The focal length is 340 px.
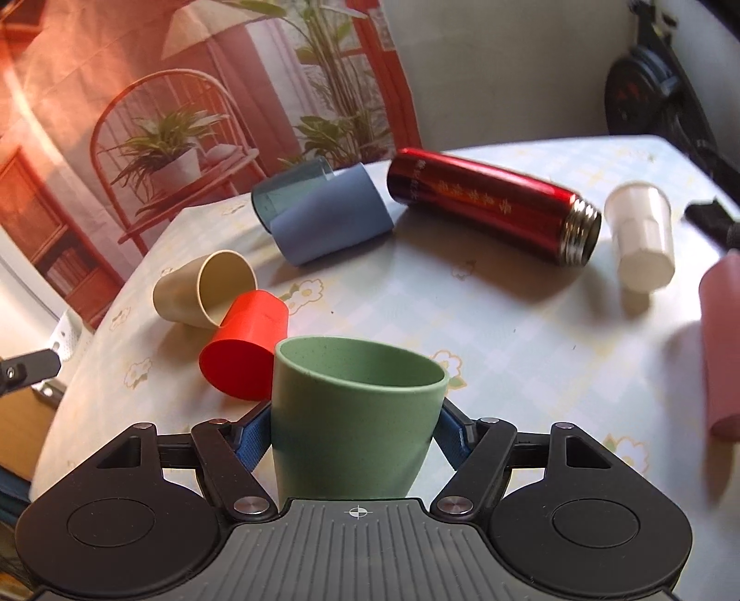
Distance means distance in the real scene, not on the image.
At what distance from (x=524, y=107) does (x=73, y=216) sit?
1604mm

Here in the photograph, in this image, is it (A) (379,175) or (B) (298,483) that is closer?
(B) (298,483)

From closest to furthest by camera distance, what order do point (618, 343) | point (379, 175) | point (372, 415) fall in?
point (372, 415), point (618, 343), point (379, 175)

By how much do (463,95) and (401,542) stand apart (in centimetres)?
145.1

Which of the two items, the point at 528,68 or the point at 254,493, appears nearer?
the point at 254,493

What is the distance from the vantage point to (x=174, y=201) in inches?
32.49

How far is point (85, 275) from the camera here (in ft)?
2.580

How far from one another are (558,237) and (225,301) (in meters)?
0.306

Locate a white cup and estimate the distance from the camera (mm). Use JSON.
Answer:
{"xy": [640, 237], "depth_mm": 176}

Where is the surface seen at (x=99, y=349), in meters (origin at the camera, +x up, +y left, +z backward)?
(-0.038, 0.365, -0.397)

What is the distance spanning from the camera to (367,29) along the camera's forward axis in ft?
2.359

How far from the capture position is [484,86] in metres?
1.035

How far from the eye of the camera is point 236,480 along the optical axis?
0.216 ft

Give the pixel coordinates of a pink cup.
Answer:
(721,352)

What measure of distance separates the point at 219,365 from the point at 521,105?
4.719ft

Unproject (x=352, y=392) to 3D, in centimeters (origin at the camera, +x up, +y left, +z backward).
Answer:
(-1.9, 0.0, -9.1)

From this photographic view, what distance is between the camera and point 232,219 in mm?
487

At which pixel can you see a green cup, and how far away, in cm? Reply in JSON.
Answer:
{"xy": [351, 416], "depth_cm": 9.4}

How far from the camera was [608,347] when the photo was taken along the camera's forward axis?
7.51 inches

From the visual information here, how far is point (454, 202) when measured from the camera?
0.279m
